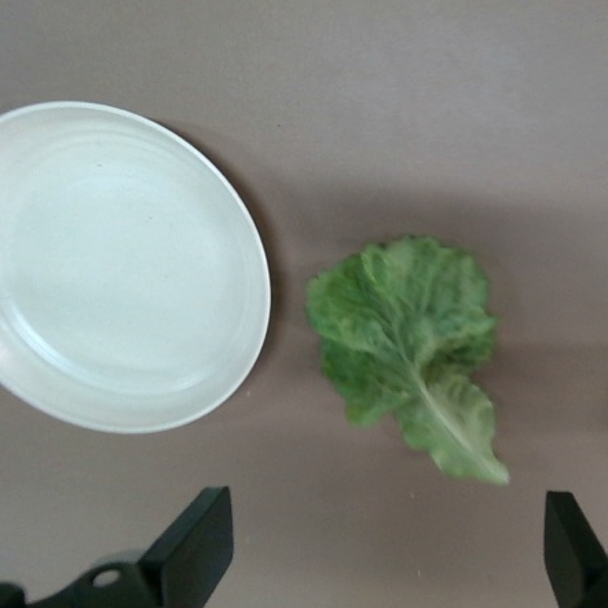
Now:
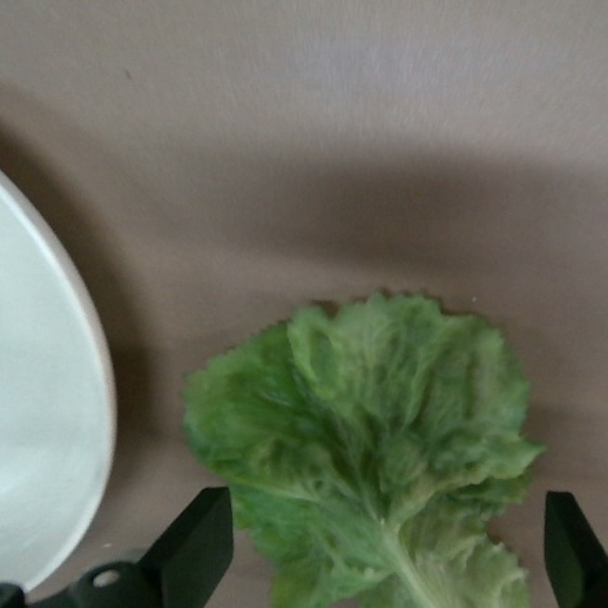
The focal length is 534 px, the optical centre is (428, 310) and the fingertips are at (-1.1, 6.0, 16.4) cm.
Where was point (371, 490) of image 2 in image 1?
[404, 344]
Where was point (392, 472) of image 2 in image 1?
[416, 333]
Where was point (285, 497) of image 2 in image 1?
[357, 349]
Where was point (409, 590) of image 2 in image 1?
[426, 406]
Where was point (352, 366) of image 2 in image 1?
[394, 274]
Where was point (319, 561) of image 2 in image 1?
[373, 394]
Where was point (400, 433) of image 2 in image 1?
[420, 313]
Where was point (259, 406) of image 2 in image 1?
[343, 300]
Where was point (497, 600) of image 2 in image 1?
[476, 417]
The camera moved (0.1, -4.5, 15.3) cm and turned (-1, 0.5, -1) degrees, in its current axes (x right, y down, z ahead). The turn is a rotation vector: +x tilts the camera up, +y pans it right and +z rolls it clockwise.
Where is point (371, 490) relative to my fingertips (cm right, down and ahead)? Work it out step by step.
In image 1: (404, 344)
Lens distortion: small
With the camera's turn undone = (404, 344) rotated by (1, -0.5, 1) degrees = (399, 334)
Shift in y = 334 - 490 = -156 px
Pixels from centre = 334 - 310 = 24 px
Depth = (focal length * move down - pixels from centre * move ahead) / shift = (534 * (-4.5) - 24 * 15.3) / (-156) = (-2403 - 367.2) / (-156) = -2770.2 / (-156) = 17.8 cm
Right of the camera = (x - centre x) * depth / focal length = (371 - 428) * 17.8 / 534 = -1.9 cm
Down from the camera = (y - centre y) * depth / focal length = (490 - 310) * 17.8 / 534 = 6.0 cm
Offset = (right, down, depth) - fingertips = (-1.9, 6.0, 17.8) - (-1.1, 6.0, 16.4) = (-0.8, 0.0, 1.4) cm
Between the fingers? maybe
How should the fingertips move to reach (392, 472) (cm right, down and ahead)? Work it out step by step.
In image 1: (416, 333)
Lens distortion: small
With the camera's turn undone = (416, 333) rotated by (1, -0.5, 1) degrees = (411, 323)
Shift in y = 323 - 472 = -149 px
Pixels from centre = 323 - 310 = 13 px
Depth = (focal length * move down - pixels from centre * move ahead) / shift = (534 * (-4.5) - 13 * 15.3) / (-149) = (-2403 - 198.9) / (-149) = -2601.9 / (-149) = 17.5 cm
Right of the camera = (x - centre x) * depth / focal length = (392 - 428) * 17.5 / 534 = -1.2 cm
Down from the camera = (y - centre y) * depth / focal length = (472 - 310) * 17.5 / 534 = 5.3 cm
Offset = (right, down, depth) - fingertips = (-1.2, 5.3, 17.5) - (-1.1, 6.0, 16.4) = (-0.1, -0.7, 1.1) cm
Between the fingers? maybe
